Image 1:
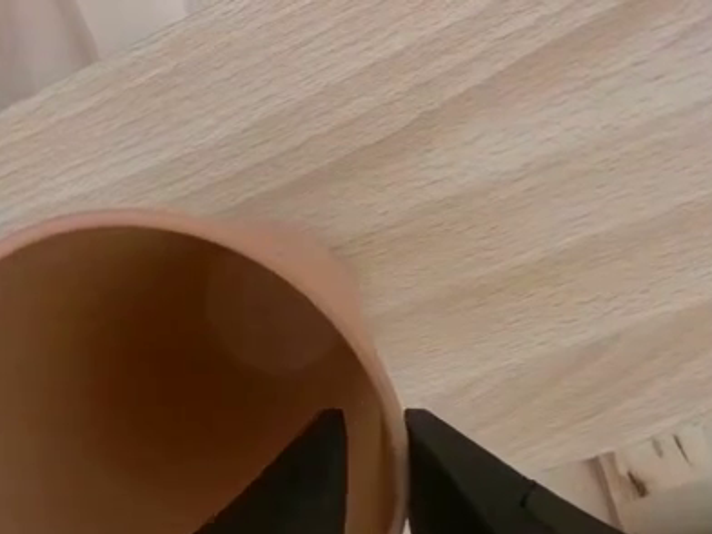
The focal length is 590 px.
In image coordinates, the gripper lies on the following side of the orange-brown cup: right.
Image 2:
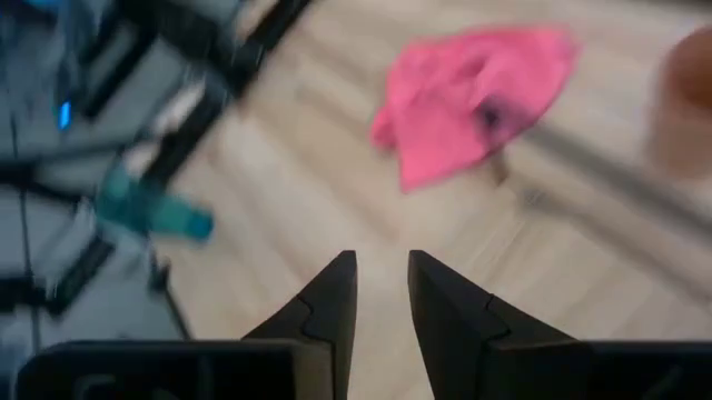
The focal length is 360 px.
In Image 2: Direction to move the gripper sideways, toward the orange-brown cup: right.
